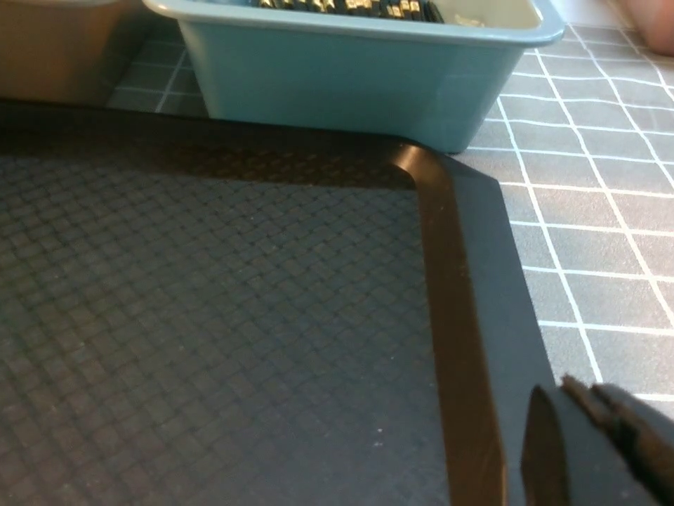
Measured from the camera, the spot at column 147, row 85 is 17.6 inches away.
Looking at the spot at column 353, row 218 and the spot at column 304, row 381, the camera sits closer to the spot at column 304, row 381.
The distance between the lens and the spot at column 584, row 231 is 14.1 inches.
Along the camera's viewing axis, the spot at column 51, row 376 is 10.2 inches out.
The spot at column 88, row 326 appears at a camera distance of 11.0 inches.
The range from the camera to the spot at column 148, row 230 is 13.0 inches.
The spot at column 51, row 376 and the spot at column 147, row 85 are 9.9 inches apart.
